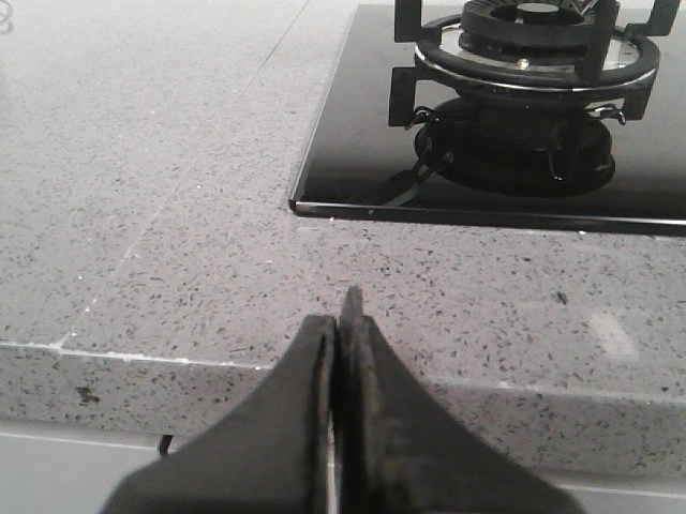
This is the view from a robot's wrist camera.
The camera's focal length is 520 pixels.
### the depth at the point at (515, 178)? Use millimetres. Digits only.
260

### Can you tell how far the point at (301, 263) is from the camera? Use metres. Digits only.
0.207

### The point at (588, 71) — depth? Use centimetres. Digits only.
33.7

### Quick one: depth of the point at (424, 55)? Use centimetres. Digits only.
39.3

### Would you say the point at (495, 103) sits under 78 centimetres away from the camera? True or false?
True

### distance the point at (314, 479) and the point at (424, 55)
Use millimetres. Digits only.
372

